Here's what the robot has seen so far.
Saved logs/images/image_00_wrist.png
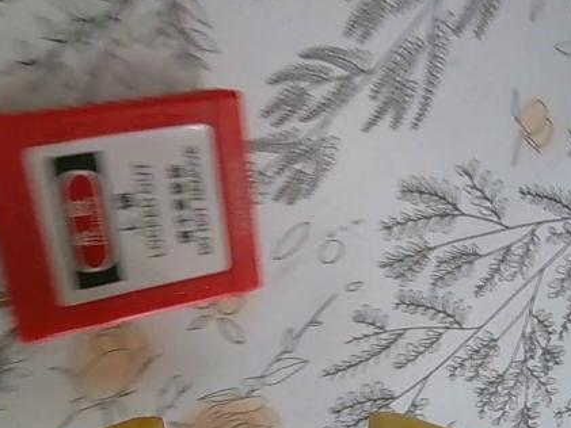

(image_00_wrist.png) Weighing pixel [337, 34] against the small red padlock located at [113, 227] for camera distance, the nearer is the small red padlock located at [113, 227].
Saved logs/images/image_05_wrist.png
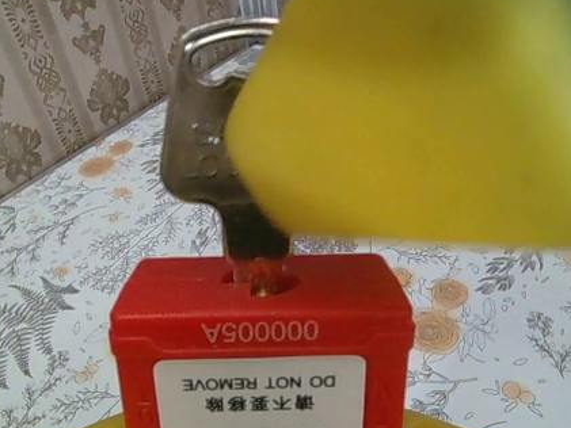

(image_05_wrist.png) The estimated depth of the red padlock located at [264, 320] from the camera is 64 mm.
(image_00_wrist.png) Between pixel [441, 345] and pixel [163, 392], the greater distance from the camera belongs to pixel [441, 345].
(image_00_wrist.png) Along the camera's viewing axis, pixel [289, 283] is 127 mm out.
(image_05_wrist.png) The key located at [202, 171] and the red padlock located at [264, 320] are 20 mm apart.
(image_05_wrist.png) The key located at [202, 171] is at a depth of 66 mm.
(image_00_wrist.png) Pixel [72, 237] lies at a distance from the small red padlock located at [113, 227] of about 7 mm.
